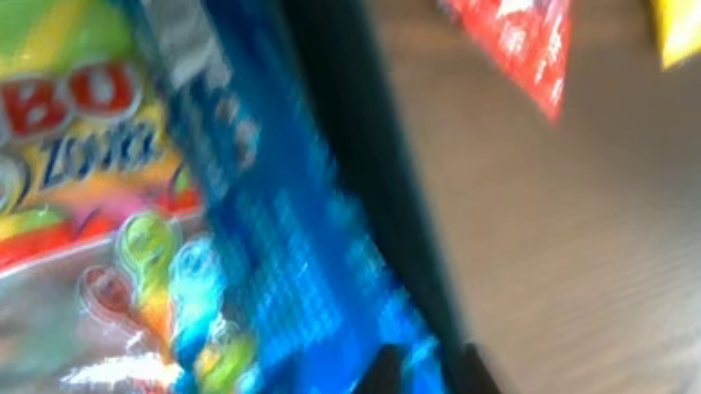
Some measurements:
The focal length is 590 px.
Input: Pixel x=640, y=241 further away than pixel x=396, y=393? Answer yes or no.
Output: Yes.
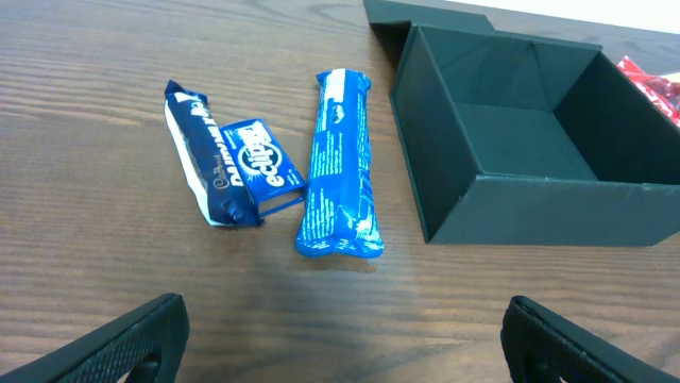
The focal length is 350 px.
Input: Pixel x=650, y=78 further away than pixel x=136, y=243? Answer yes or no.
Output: Yes.
